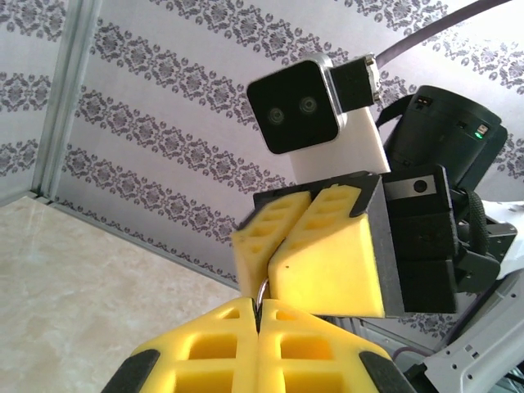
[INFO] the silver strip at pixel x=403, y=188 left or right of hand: right
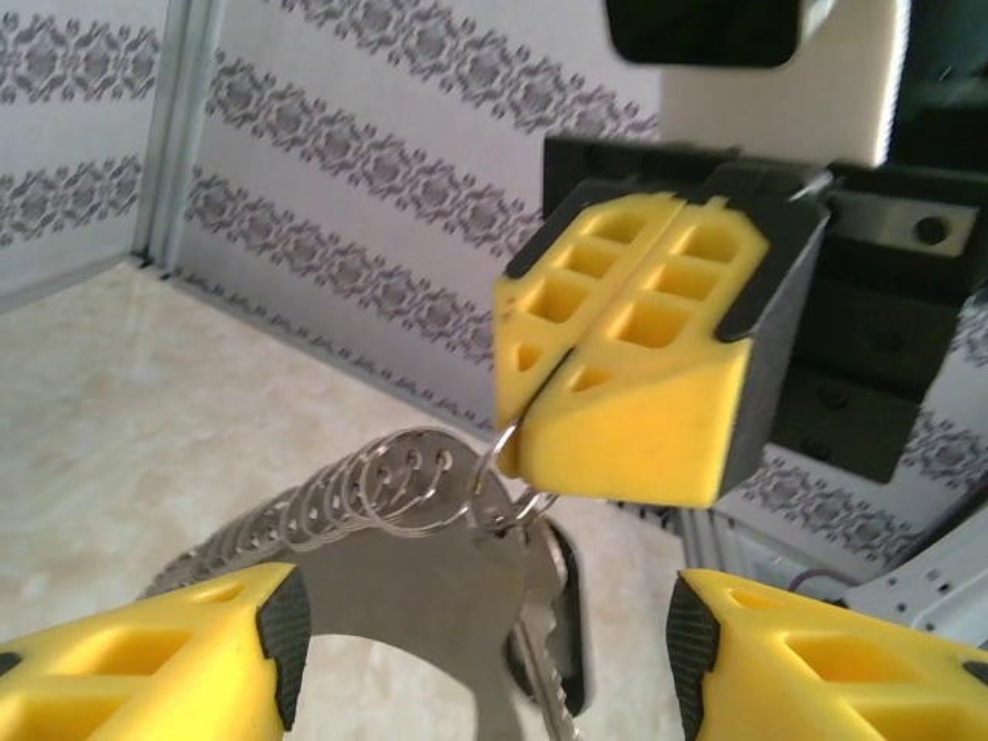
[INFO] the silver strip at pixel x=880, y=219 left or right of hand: right
